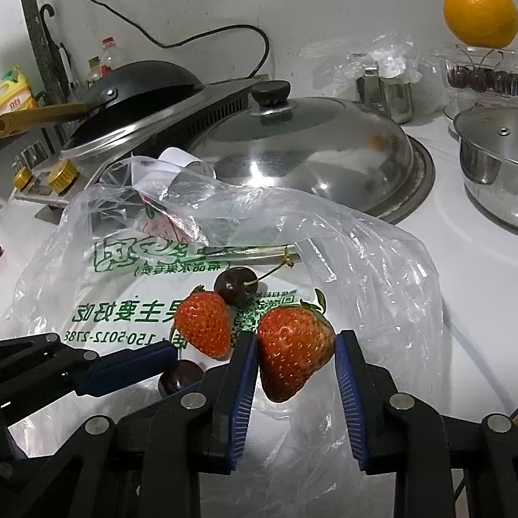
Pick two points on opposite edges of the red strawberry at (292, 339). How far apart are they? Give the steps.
Actual span: about 3.0 cm
Opposite edges: (283, 307), (305, 382)
Span in the image = sqrt((305 - 283)^2 + (382 - 307)^2) = 78 px
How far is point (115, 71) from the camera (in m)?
0.464
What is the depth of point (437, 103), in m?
0.439
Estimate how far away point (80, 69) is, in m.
0.795
